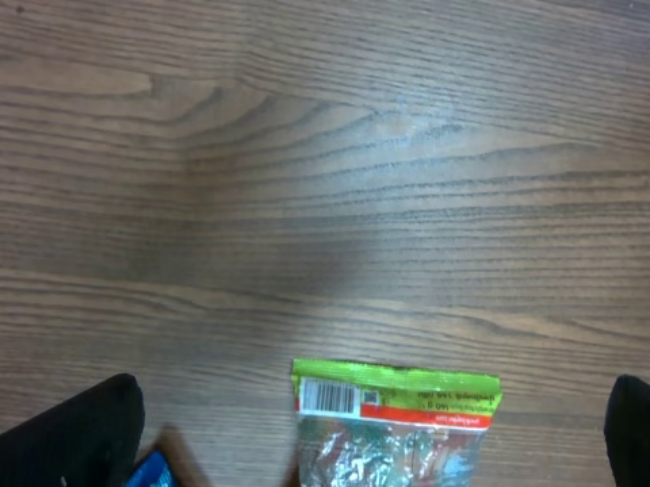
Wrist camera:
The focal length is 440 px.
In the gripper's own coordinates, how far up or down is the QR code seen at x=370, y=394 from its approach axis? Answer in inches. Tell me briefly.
It's 5.4 inches down in the gripper's frame.
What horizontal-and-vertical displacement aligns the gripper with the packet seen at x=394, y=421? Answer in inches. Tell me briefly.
Translate 0.7 inches right and 5.8 inches down.
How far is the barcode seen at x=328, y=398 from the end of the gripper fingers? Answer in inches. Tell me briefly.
Approximately 7.5 inches.
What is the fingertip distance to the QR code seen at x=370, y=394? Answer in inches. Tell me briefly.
7.7 inches, roughly.
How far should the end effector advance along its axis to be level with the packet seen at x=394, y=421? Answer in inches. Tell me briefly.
The packet seen at x=394, y=421: 5.0 inches.
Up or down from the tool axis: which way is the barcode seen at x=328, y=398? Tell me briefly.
Move down.
